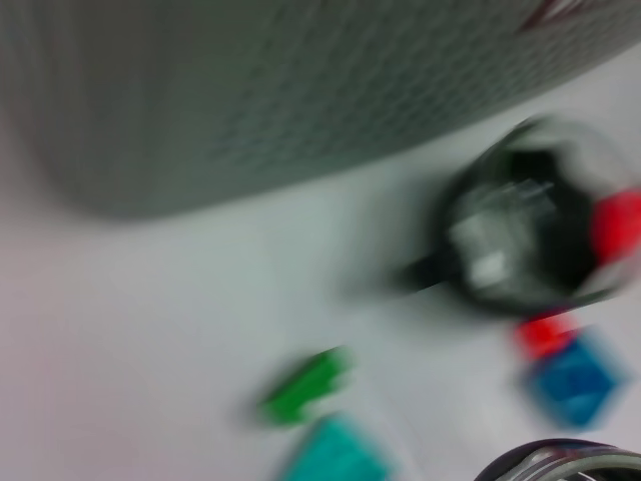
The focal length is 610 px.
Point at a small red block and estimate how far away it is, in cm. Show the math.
Pixel: (544, 336)
Edge pixels: (538, 317), (555, 352)
Span in pixels = sqrt((555 - 538)**2 + (352 - 317)**2) = 39 px
Physical span ~ 1.6 cm
Depth = focal length * physical span / span in pixels = 610 * 1.6 / 39 = 25.0 cm
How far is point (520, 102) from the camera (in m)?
0.282
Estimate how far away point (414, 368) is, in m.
0.243
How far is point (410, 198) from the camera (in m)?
0.262
